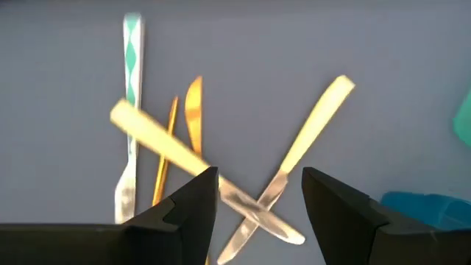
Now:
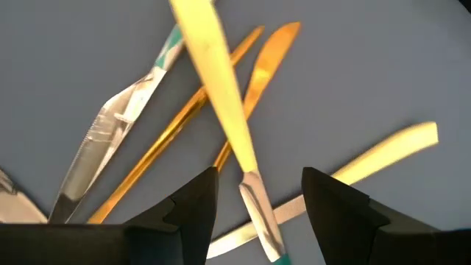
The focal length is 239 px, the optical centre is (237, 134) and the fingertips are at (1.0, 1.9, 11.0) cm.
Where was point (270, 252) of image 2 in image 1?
[277, 233]
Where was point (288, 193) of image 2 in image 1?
[261, 184]
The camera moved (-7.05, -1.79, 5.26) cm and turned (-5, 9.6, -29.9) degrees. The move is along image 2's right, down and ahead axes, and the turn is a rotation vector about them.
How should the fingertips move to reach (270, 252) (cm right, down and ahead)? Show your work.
Match in image 1: (277, 233)
Lens distortion: small
Corrected for the turn = (277, 233) rotated by (5, -9.6, 29.9) degrees = (190, 207)
Disparity in x = 190 − 270 = -80 px
Pixels from centre = 190 − 237 = -47 px
Depth = (focal length × move right − pixels from centre × move ahead) / disparity = (239 × (-7.05) − (-47) × 5.26) / (-80) = (-1684.95 − (-247.22)) / (-80) = -1437.73 / (-80) = 18.0 cm
Right of the camera = (x − centre x) × depth / focal length = (270 − 237) × 18.0 / 239 = 2.5 cm
Down from the camera = (y − centre y) × depth / focal length = (252 − 134) × 18.0 / 239 = 8.9 cm
Offset = (right, down, depth) − fingertips = (2.5, 8.9, 18.0) − (1.0, 1.9, 11.0) = (1.5, 7.0, 7.0) cm
If I closed now, would that point be between the fingertips? no
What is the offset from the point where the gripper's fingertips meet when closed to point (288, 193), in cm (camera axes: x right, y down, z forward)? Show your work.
Match in image 1: (261, 184)
Lens distortion: small
Corrected for the turn = (261, 184) rotated by (5, -9.6, 29.9) degrees = (200, 159)
Disparity in x = 200 − 288 = -88 px
Pixels from centre = 200 − 237 = -37 px
Depth = (focal length × move right − pixels from centre × move ahead) / disparity = (239 × (-7.05) − (-37) × 5.26) / (-88) = (-1684.95 − (-194.62)) / (-88) = -1490.33 / (-88) = 16.9 cm
Right of the camera = (x − centre x) × depth / focal length = (288 − 237) × 16.9 / 239 = 3.6 cm
Down from the camera = (y − centre y) × depth / focal length = (193 − 134) × 16.9 / 239 = 4.2 cm
Offset = (right, down, depth) − fingertips = (3.6, 4.2, 16.9) − (1.0, 1.9, 11.0) = (2.6, 2.3, 5.9) cm
If I closed now, would that point be between the fingertips? no
